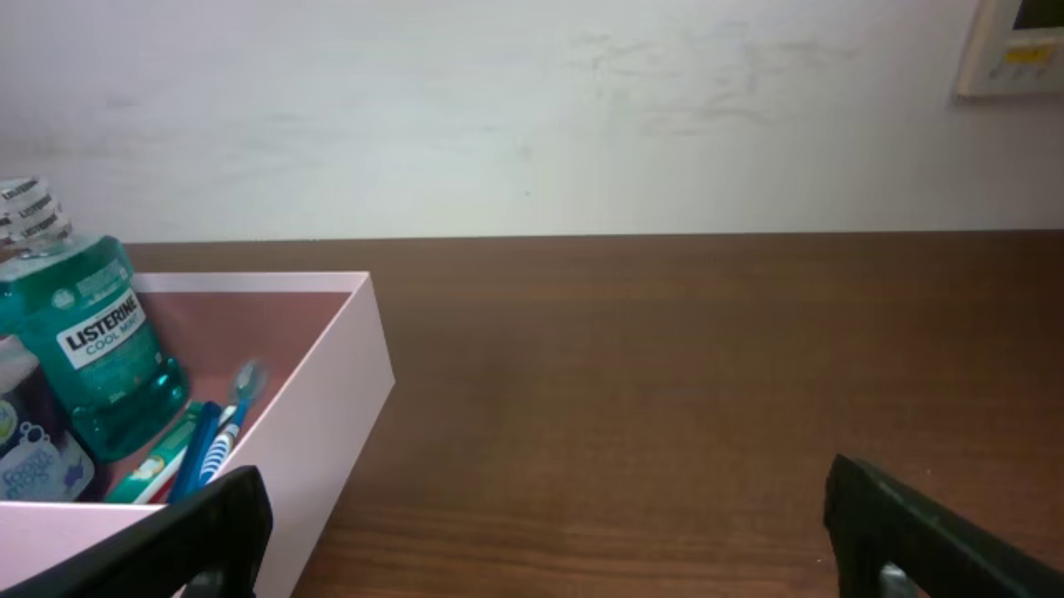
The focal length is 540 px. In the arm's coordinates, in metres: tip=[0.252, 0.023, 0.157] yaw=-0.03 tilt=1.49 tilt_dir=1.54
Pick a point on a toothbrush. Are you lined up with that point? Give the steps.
Toothbrush: at (250, 382)
Going straight down, the gripper lands: below the picture
Offset right in the picture: about -0.213 m
Offset up in the picture: about 0.247 m
Picture right, in the arm's axes = (cos(yaw), sin(yaw)) = (cos(-0.03), sin(-0.03)) = (1.000, -0.030)
Picture up, in the arm's axes = (-sin(yaw), cos(yaw)) = (0.030, 1.000)
Move = offset right * picture right + offset up * picture up = -0.213 * (1.000, -0.030) + 0.247 * (0.030, 1.000) = (-0.206, 0.253) m
New position = tip + move = (0.252, 0.023) + (-0.206, 0.253) = (0.046, 0.276) m
Length of the move = sqrt((-0.206)^2 + 0.253^2) = 0.326 m
Lined up (within 0.02 m)? 0.326 >= 0.02, so no
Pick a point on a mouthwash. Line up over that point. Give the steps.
Mouthwash: at (72, 313)
Going straight down, the gripper lands: below the picture
Offset right in the picture: about -0.266 m
Offset up in the picture: about 0.196 m
Picture right, in the arm's axes = (cos(yaw), sin(yaw)) = (cos(-0.03), sin(-0.03)) = (1.000, -0.030)
Picture up, in the arm's axes = (-sin(yaw), cos(yaw)) = (0.030, 1.000)
Move = offset right * picture right + offset up * picture up = -0.266 * (1.000, -0.030) + 0.196 * (0.030, 1.000) = (-0.260, 0.204) m
New position = tip + move = (0.252, 0.023) + (-0.260, 0.204) = (-0.008, 0.227) m
Length of the move = sqrt((-0.260)^2 + 0.204^2) = 0.330 m
Lined up already (within 0.02 m)? 0.330 >= 0.02, so no
